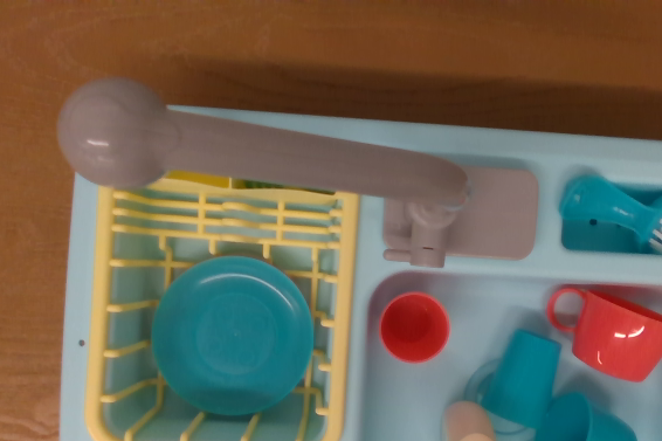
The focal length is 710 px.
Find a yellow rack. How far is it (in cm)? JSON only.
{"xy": [289, 227], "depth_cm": 43.1}
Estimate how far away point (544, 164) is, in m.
0.399
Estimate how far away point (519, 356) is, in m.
0.440
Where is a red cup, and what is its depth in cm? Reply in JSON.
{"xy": [622, 338], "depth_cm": 41.9}
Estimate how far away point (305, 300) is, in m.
0.451
